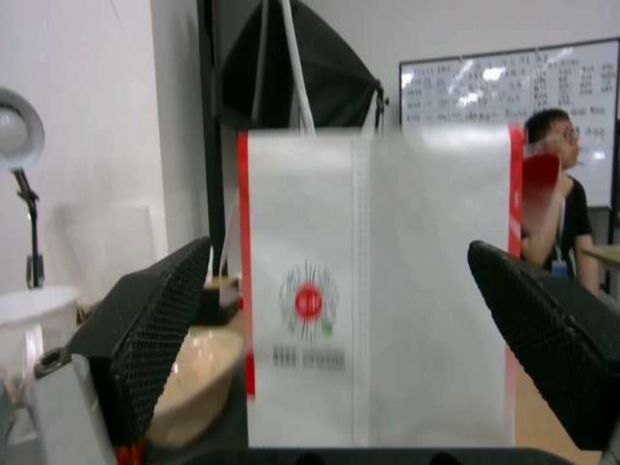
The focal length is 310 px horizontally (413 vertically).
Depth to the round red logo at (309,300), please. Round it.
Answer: roughly 33 cm
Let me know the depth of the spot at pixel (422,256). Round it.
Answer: roughly 31 cm
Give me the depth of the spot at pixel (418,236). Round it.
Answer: roughly 31 cm
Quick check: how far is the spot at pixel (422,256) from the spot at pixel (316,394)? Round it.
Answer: roughly 16 cm
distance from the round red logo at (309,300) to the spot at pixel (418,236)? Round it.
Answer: roughly 12 cm
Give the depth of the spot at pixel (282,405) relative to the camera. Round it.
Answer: roughly 35 cm
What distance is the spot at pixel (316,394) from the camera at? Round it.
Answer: roughly 34 cm
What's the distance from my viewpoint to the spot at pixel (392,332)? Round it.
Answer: roughly 32 cm
